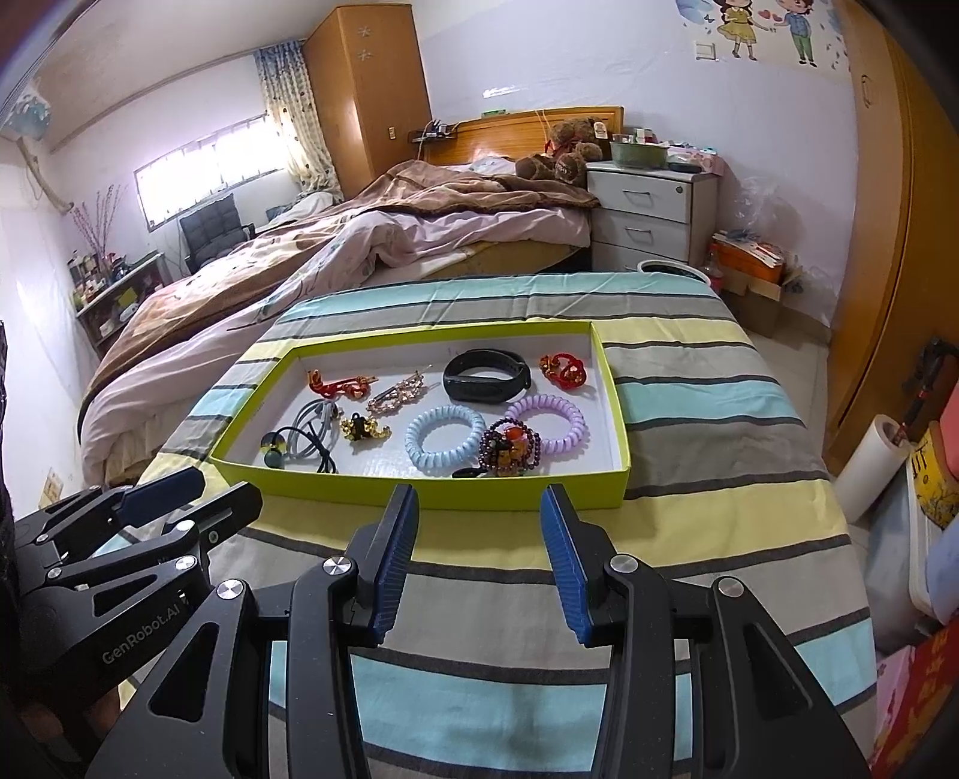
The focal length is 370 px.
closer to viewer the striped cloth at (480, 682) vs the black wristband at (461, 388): the striped cloth
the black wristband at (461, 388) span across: 0.064 m
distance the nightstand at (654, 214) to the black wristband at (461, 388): 1.131 m
